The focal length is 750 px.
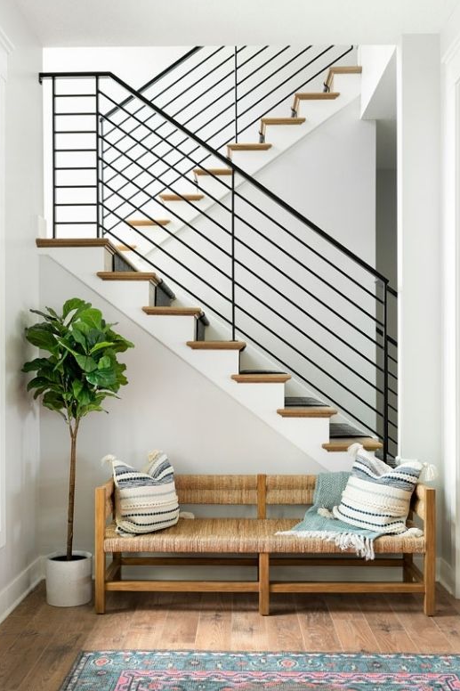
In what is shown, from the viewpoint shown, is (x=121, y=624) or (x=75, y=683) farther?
(x=121, y=624)

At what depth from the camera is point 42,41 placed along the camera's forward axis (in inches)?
173

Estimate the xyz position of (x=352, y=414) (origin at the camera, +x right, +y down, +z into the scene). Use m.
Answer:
(0.96, 0.54, 5.83)

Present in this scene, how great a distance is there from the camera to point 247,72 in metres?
6.41

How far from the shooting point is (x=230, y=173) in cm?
582

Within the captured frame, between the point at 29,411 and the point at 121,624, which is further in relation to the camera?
the point at 29,411

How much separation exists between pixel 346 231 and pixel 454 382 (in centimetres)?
209

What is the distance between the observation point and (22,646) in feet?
10.4

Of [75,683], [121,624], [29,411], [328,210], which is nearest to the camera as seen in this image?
[75,683]

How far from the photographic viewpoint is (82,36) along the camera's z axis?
14.2ft

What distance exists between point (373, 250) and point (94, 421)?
2.63 meters

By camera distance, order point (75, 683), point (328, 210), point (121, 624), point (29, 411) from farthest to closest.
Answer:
point (328, 210) → point (29, 411) → point (121, 624) → point (75, 683)

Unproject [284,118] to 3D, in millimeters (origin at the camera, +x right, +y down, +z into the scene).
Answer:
(408, -1702, 5706)

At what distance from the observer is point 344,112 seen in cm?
578

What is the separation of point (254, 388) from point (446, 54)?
2.10m

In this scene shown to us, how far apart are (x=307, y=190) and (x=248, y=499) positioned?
8.61 feet

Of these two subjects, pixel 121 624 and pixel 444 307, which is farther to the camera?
pixel 444 307

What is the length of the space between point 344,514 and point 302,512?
42 centimetres

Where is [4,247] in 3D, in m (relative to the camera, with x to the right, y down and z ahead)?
(-1.11, -0.48, 3.66)

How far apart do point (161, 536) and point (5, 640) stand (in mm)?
870

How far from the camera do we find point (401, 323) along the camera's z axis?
4.26 meters

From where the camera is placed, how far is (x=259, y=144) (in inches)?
225

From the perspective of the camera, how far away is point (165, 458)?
13.4 ft
